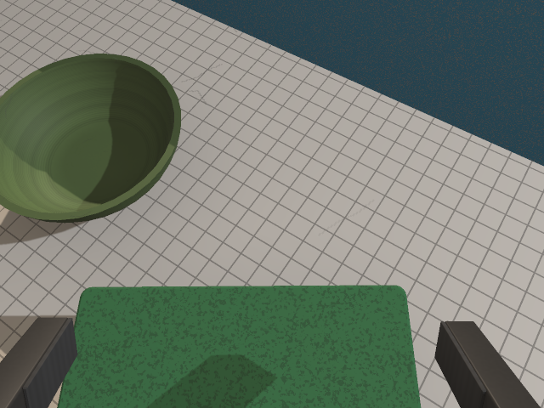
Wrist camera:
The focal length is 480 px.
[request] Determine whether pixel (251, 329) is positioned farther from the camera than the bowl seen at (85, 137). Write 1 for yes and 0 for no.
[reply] 0
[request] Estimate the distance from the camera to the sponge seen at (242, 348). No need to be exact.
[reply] ~14 cm.
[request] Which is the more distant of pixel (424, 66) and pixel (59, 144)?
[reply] Pixel (424, 66).
